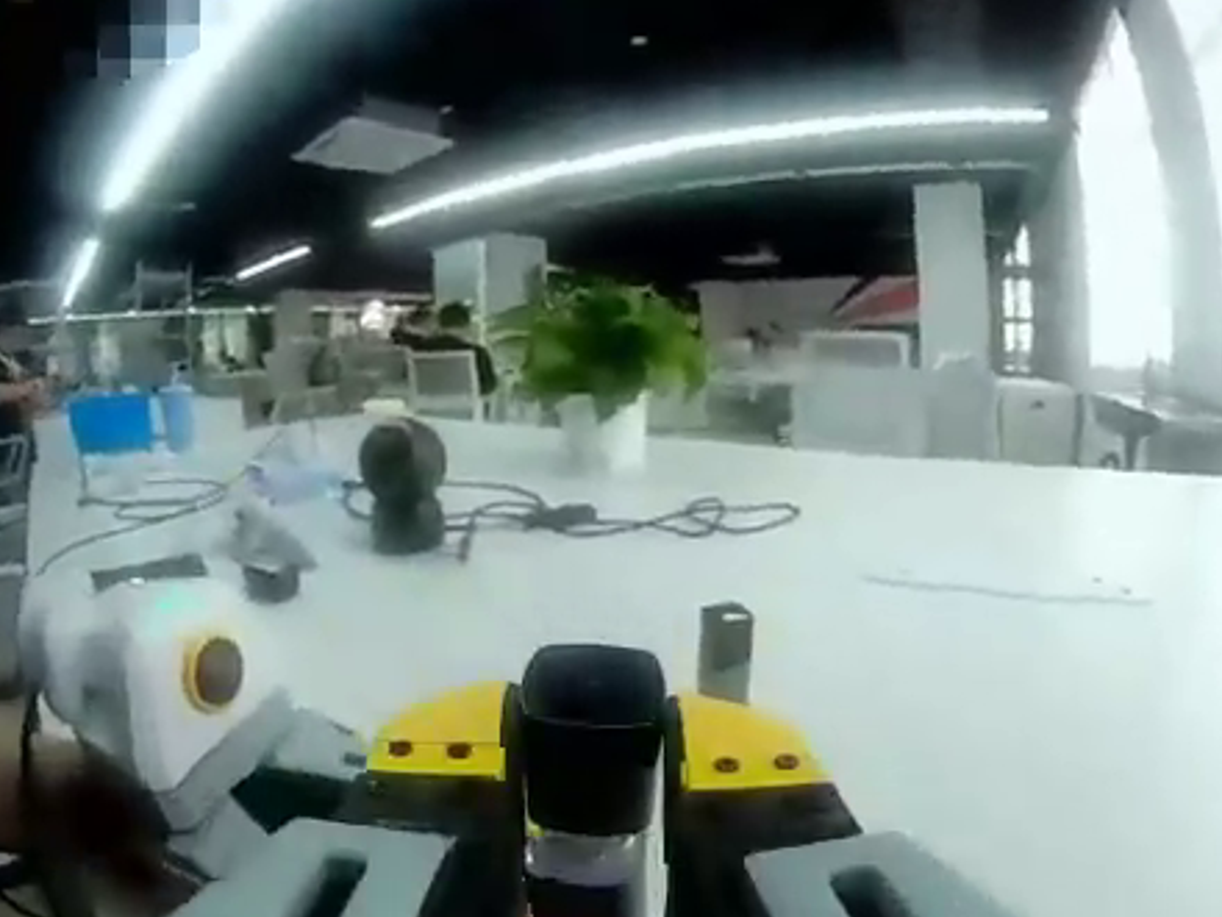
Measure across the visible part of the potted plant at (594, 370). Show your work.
True size ≈ 25.1 cm
Edge pixels: (548, 408), (675, 306)
Apparent size = sqrt((675 - 548)^2 + (408 - 306)^2) = 163 px
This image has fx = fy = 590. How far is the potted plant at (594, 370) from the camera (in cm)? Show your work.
Depth = focal length * true size / apparent size = 590 * 25.1 / 163 = 90.9 cm
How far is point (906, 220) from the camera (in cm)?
429.0
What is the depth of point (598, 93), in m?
3.191
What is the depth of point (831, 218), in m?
4.405
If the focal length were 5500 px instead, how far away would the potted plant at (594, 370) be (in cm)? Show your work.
Depth = focal length * true size / apparent size = 5500 * 25.1 / 163 = 846.9 cm
